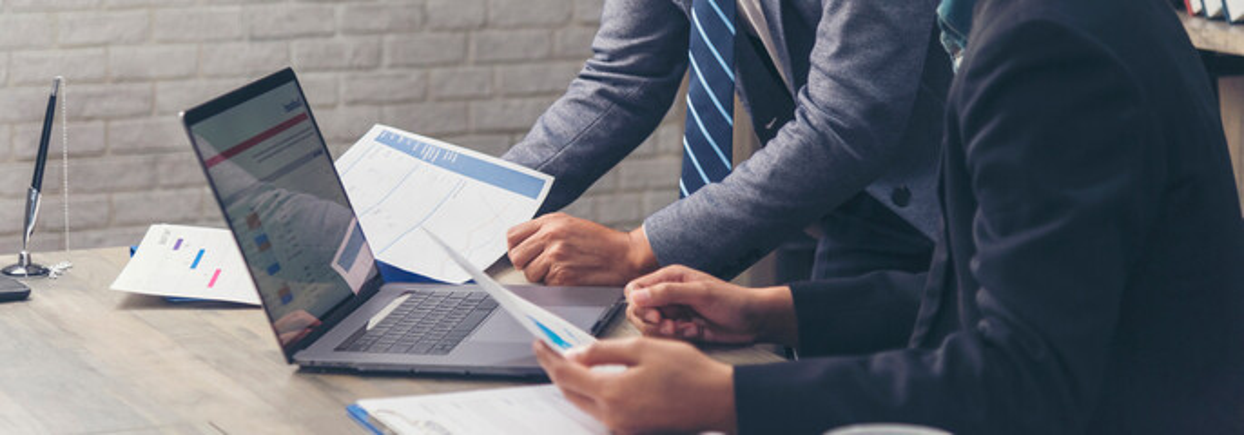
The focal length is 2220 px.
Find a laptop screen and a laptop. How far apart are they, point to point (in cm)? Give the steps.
Laptop screen: at (283, 203), depth ≈ 198.3 cm
Laptop: at (341, 261), depth ≈ 208.3 cm
Offset in the image plane ≈ 6.6 cm
Depth offset = 208.3 - 198.3 = 10.0 cm
Total distance = √(offset in the image plane² + depth offset²) = √(6.6² + 10.0²) = 12.0 cm
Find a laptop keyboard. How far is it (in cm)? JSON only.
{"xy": [425, 325], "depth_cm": 203.2}
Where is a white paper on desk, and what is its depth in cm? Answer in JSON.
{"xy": [436, 200], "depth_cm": 237.7}
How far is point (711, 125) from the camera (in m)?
2.45
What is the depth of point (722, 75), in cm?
241.6
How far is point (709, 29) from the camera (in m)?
2.42
